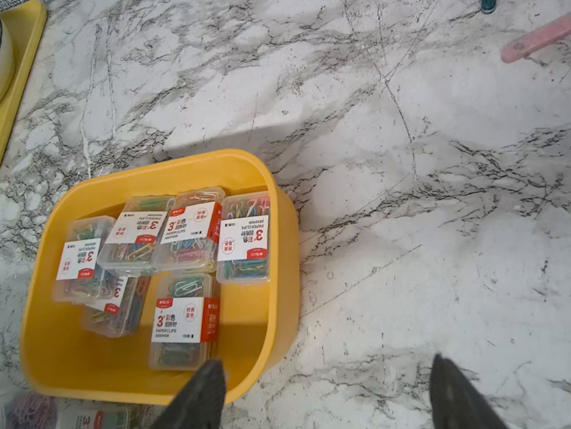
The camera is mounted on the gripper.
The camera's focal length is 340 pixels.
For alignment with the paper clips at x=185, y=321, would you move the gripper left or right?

left

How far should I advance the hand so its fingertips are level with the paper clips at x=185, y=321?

14.0 cm

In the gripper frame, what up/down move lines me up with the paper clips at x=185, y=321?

down by 12.6 cm

